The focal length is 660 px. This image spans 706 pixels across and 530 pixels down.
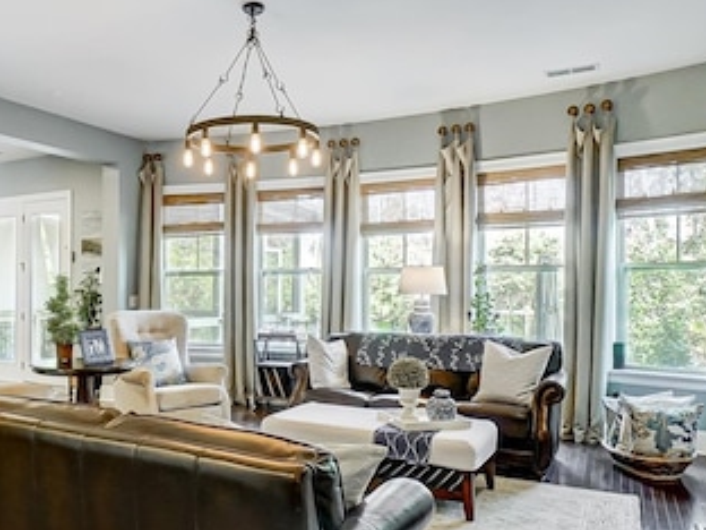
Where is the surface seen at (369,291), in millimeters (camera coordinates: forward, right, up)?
(6862, 132, -272)

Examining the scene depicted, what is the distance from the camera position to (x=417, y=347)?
5.56 m

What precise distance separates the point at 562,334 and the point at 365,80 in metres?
2.69

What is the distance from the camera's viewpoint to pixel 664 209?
19.3ft

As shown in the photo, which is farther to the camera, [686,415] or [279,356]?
[279,356]

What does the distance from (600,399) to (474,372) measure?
1143 millimetres

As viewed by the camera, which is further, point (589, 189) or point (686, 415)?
point (589, 189)

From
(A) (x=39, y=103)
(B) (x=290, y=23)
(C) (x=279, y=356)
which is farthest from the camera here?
(C) (x=279, y=356)

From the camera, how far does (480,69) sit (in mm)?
5430

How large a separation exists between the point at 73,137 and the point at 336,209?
2724 mm

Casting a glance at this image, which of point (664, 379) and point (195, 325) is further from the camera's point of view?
point (195, 325)

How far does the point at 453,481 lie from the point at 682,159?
3.42 meters

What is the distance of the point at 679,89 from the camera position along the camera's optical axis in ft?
18.8

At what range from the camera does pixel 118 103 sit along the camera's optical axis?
5806 millimetres

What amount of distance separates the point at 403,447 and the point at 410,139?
368cm

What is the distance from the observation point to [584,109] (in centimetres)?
599

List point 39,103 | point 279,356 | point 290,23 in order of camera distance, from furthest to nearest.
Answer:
point 279,356 → point 39,103 → point 290,23

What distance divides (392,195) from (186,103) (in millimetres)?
2219

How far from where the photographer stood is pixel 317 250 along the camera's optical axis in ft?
23.1

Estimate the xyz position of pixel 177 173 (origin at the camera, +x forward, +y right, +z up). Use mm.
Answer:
(7303, -1991, 1032)

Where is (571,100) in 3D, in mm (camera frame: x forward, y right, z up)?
(6112, 1777, 1371)

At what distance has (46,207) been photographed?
7.87m

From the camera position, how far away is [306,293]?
23.2ft
